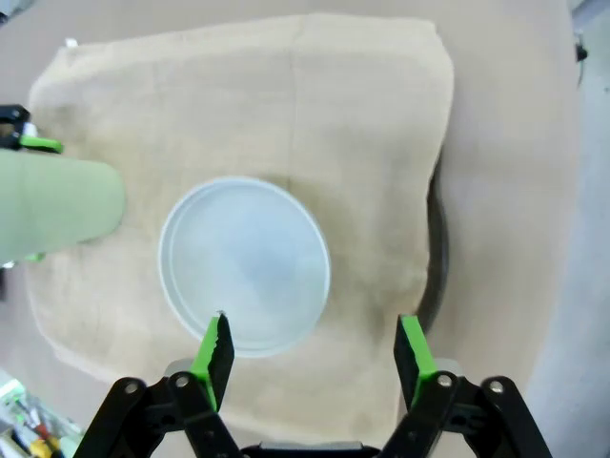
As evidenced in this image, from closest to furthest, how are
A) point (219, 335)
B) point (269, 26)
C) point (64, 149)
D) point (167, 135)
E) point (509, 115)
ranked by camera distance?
1. point (219, 335)
2. point (509, 115)
3. point (269, 26)
4. point (167, 135)
5. point (64, 149)

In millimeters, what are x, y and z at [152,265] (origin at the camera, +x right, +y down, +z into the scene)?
(-135, 26, 278)

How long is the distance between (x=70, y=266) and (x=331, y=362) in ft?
0.91

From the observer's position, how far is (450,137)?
0.22 metres

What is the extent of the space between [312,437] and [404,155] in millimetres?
224

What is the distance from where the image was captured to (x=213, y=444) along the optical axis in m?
0.07

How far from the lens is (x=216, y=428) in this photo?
77 mm

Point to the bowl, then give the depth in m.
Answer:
(242, 261), 0.248 m

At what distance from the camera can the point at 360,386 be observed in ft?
0.79

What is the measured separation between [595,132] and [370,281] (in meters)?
0.21

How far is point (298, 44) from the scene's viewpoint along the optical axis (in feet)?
0.71

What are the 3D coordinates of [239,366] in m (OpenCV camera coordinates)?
(-0.057, 0.107, 0.267)

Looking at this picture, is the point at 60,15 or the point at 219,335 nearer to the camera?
the point at 219,335

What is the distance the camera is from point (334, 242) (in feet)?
0.79

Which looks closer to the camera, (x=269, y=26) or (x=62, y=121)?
(x=269, y=26)

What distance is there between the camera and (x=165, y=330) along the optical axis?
0.28m

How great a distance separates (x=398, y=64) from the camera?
20.2 cm

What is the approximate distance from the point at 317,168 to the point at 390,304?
10.8 cm
